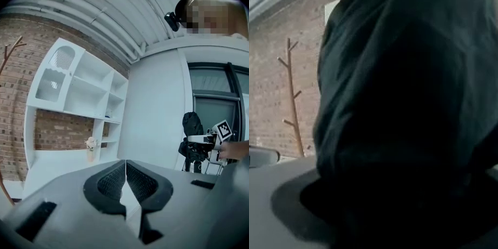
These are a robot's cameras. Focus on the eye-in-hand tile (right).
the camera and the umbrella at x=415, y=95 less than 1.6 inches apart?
no

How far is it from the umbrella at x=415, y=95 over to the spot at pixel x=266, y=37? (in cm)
approx. 231.1 centimetres

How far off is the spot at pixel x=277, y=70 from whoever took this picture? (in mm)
approx. 1652 millimetres

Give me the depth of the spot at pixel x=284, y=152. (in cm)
approx. 184.1 centimetres

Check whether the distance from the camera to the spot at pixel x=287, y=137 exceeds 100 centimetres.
yes

